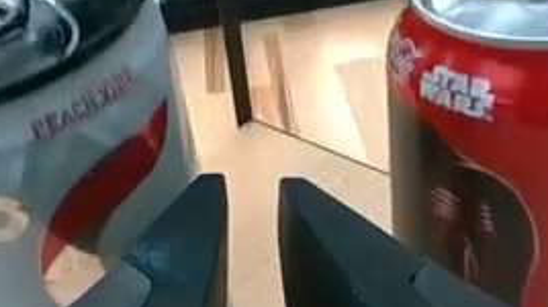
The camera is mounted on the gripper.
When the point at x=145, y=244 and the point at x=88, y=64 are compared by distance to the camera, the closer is the point at x=145, y=244.
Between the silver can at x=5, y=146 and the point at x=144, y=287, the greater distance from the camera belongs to the silver can at x=5, y=146.
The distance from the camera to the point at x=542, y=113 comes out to 140 millimetres.
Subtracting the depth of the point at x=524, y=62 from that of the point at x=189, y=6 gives 365 millimetres.
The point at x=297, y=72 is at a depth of 451 millimetres.
